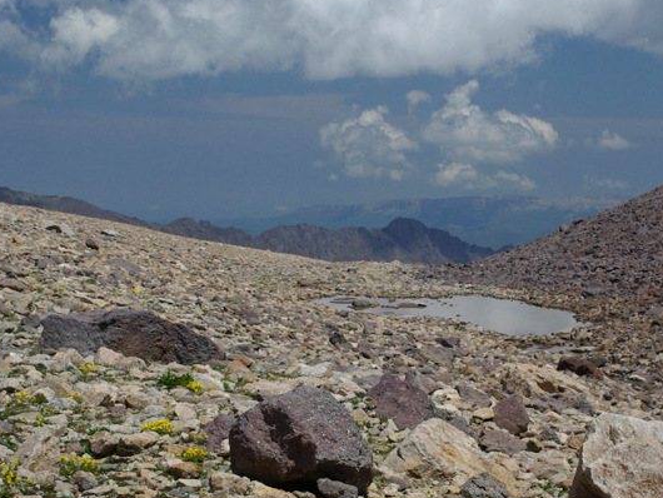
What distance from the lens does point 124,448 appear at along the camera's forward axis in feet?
31.9

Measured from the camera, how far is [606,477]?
31.2ft

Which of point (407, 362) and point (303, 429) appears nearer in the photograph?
point (303, 429)

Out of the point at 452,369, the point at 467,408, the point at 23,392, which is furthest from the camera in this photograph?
the point at 452,369

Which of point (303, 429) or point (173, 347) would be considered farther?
point (173, 347)

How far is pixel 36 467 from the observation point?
363 inches

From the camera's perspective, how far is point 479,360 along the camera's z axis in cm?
1991

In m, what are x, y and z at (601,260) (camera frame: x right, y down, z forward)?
(13.05, 0.60, 41.42)

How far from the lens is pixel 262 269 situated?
3359 cm

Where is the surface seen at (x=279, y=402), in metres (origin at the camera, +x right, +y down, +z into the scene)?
(-0.58, 1.70, 9.34)

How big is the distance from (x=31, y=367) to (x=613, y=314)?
22460 millimetres

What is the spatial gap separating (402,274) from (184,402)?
106 feet

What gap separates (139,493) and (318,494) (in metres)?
1.90

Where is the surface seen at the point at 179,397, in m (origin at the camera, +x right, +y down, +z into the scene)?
(-2.08, 2.03, 11.50)

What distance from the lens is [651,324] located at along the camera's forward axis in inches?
1029

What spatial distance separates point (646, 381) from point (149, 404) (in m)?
13.4

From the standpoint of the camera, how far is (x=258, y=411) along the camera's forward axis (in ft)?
31.0

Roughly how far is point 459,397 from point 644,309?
1808cm

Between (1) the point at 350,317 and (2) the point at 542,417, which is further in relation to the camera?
(1) the point at 350,317

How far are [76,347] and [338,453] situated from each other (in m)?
6.02

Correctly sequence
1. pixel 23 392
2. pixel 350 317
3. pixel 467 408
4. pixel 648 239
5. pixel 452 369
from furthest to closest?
pixel 648 239
pixel 350 317
pixel 452 369
pixel 467 408
pixel 23 392

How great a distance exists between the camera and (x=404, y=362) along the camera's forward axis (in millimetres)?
18058

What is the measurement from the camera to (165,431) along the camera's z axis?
10.1 metres
